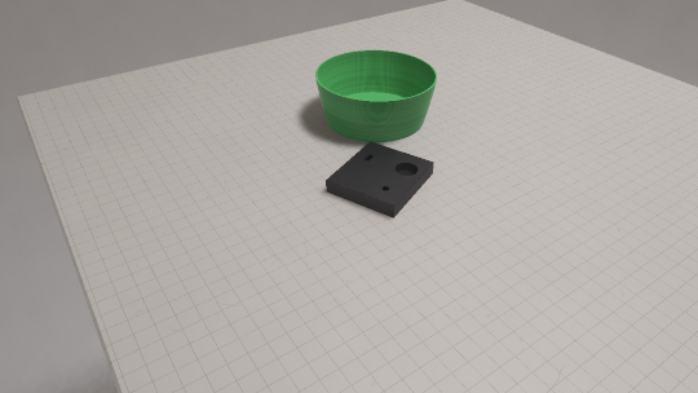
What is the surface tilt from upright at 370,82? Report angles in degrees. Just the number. 12
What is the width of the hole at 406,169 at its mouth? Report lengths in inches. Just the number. 0.7
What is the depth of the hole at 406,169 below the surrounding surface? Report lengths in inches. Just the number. 0.3
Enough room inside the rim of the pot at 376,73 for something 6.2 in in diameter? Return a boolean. False
